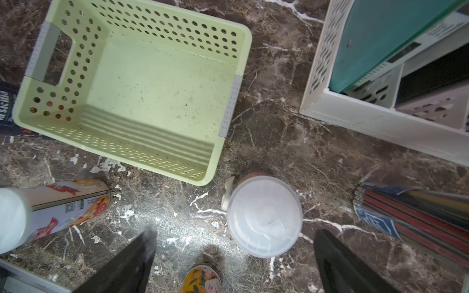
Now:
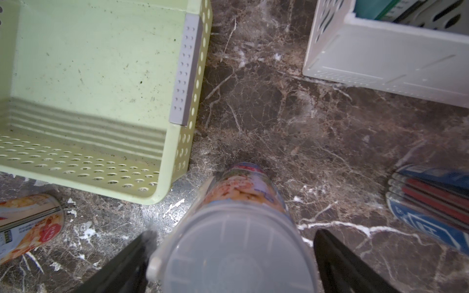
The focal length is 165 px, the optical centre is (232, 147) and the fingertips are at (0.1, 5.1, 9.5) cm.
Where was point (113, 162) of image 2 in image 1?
[159, 159]
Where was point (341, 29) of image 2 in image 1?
[321, 94]
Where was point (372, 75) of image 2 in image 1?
[343, 119]
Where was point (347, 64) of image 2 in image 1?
[327, 111]
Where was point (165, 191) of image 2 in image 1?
[211, 178]
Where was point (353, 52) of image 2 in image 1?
[330, 106]
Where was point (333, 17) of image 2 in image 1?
[318, 84]
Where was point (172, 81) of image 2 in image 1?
[208, 107]
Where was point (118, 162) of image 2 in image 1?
[163, 159]
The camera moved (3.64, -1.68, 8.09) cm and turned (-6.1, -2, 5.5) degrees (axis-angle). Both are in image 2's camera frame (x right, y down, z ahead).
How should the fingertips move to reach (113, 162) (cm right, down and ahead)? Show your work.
Same point in image 1: (159, 159)
Lens distortion: small
Corrected for the turn = (159, 159) rotated by (6.1, 2, -5.5) degrees = (167, 148)
Shift in x = 167 - 113 = 54 px
Pixels from centre = 167 - 232 = -65 px
Depth = (focal length * move right - pixels from centre * move ahead) / shift = (165 * 3.64 - (-65) * 8.09) / 54 = (600.6 - (-525.85)) / 54 = 1126.45 / 54 = 20.9 cm
Right of the camera = (x - centre x) * depth / focal length = (113 - 232) * 20.9 / 165 = -15.1 cm
Down from the camera = (y - centre y) * depth / focal length = (162 - 147) * 20.9 / 165 = 1.9 cm
From the fingertips = (right, down, depth) - fingertips = (-15.1, 1.9, 20.9) - (0.1, 5.1, 9.5) = (-15.2, -3.2, 11.4) cm
Between the fingers? no
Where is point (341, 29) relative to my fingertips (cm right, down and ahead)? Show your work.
Same point in image 1: (321, 94)
Lens distortion: small
Corrected for the turn = (321, 94) rotated by (6.1, 2, -5.5) degrees = (326, 63)
Shift in y = 63 - 29 = 34 px
Pixels from centre = 63 - 147 = -84 px
Depth = (focal length * move down - pixels from centre * move ahead) / shift = (165 * (-1.68) - (-84) * 8.09) / 34 = (-277.2 - (-679.56)) / 34 = 402.36 / 34 = 11.8 cm
Right of the camera ≈ 7.8 cm
Down from the camera ≈ -7.9 cm
From the fingertips = (right, down, depth) - fingertips = (7.8, -7.9, 11.8) - (0.1, 5.1, 9.5) = (7.7, -13.0, 2.3) cm
Between the fingers? no
